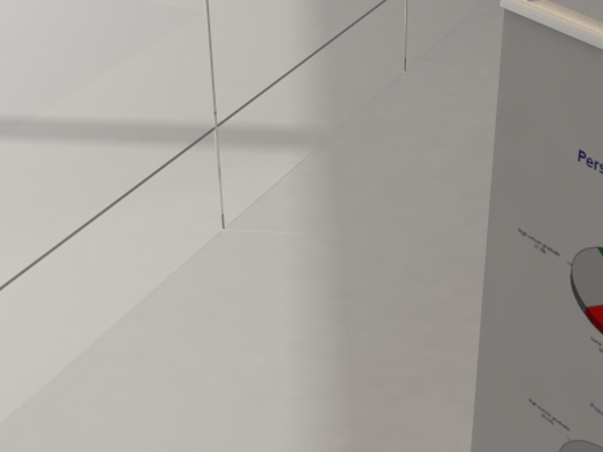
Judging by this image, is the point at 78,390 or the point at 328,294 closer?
the point at 78,390

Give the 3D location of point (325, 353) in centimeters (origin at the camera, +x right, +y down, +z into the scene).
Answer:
(9, 48, 441)

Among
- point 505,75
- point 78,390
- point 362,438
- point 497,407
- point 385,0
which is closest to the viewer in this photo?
point 505,75

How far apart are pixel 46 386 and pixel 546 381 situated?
2717 mm

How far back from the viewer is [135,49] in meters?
4.30

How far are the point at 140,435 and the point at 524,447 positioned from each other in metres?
2.23

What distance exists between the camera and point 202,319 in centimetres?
462

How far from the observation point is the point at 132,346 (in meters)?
4.48

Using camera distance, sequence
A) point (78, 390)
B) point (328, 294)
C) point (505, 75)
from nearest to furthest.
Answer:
1. point (505, 75)
2. point (78, 390)
3. point (328, 294)

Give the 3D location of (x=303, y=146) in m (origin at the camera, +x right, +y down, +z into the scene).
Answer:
(0.01, -0.38, 5.69)

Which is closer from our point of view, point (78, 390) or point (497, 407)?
point (497, 407)

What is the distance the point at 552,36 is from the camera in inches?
66.3

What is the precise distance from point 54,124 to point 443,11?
344 cm

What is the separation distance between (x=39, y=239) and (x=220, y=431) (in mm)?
916

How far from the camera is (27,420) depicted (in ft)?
13.5

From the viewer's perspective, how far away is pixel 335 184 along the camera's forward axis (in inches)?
217

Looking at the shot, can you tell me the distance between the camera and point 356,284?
4.80 m

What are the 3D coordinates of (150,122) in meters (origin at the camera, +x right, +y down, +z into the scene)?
(-0.58, -0.40, 4.49)

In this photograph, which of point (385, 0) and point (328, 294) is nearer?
point (328, 294)

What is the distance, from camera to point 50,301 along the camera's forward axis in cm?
420

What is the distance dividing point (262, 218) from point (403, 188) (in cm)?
69

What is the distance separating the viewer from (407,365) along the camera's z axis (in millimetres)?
4338

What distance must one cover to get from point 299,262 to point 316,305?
328 mm
